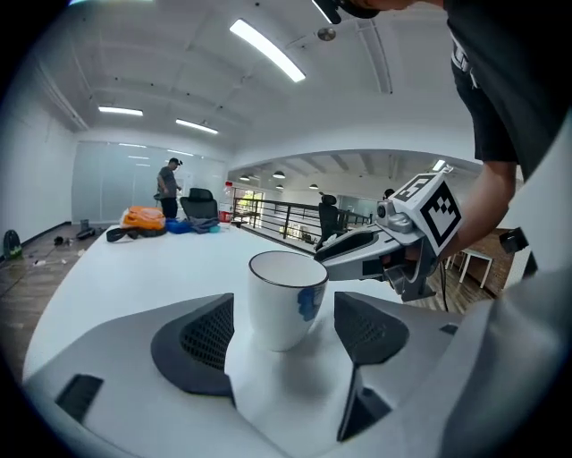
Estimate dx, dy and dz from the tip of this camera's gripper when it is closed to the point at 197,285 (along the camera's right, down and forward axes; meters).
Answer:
(-0.180, 0.057, 0.110)

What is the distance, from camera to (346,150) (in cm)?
233.7

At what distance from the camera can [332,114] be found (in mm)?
2385

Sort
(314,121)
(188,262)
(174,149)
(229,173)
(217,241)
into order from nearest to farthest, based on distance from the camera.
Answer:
1. (188,262)
2. (217,241)
3. (314,121)
4. (174,149)
5. (229,173)

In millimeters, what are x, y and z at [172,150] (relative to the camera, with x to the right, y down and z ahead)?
(-3969, -2673, 3408)

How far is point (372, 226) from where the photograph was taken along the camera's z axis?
0.20m

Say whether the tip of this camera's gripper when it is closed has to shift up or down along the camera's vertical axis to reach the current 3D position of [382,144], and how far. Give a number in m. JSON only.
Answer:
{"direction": "up", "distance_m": 1.537}

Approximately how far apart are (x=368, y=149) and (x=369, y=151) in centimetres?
8.4

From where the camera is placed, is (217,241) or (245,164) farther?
(245,164)

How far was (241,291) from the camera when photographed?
23.8 cm

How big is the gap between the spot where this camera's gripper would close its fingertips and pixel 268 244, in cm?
43.1

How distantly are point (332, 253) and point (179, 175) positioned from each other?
5.63 m

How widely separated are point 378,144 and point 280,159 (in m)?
2.51

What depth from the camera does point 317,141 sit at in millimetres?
2677

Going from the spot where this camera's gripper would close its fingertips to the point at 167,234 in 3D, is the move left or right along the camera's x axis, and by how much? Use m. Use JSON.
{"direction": "left", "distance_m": 0.460}

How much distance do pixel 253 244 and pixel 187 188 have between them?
5.29 meters

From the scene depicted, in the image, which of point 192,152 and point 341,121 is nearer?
point 341,121

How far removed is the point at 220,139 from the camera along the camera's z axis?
4576 mm

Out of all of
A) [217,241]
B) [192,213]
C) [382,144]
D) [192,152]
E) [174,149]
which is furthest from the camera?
[192,152]

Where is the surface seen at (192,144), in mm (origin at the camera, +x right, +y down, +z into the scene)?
(-3485, -3085, 3879)

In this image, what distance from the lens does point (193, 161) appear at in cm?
408.6

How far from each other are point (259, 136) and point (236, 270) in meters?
4.90

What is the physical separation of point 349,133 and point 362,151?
1.532ft

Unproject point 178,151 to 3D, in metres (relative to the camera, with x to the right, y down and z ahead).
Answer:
(-3.822, -2.689, 3.576)

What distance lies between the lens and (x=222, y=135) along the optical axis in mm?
4591

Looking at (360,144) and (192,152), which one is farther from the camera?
(192,152)

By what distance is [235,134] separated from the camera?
4790mm
